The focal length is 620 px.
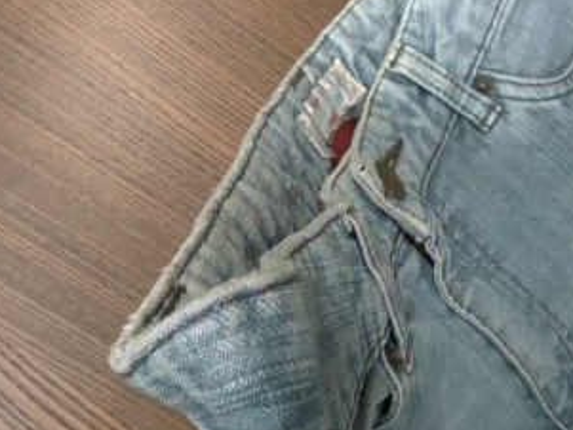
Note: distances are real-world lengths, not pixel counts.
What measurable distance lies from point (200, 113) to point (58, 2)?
8.2 centimetres

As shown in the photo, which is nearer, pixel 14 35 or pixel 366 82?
pixel 14 35

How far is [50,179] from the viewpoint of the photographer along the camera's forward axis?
282 mm

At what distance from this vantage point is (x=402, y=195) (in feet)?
1.057

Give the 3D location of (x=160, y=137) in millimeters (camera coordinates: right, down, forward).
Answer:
(-57, -35, 283)

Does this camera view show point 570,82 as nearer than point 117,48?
No

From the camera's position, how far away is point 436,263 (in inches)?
12.66

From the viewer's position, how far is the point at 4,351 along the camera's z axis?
0.279 meters

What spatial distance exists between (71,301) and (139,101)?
0.096 metres

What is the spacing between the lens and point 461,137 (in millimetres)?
328

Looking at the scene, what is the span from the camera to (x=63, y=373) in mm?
278

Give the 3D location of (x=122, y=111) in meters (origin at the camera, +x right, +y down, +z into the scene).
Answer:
(-0.074, -0.047, 0.283)

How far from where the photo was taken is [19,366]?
0.279m

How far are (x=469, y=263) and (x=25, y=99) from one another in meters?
0.233

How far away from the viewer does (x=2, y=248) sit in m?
0.281

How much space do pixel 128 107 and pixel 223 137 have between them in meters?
0.045

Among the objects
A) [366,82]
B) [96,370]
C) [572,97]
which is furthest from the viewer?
[572,97]

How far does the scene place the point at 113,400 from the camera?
10.93 inches

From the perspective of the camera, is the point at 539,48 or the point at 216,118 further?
the point at 539,48

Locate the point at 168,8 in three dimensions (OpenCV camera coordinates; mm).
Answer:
(-53, -93, 286)

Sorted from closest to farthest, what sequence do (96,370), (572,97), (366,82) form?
(96,370), (366,82), (572,97)

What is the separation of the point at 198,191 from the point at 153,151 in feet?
0.090
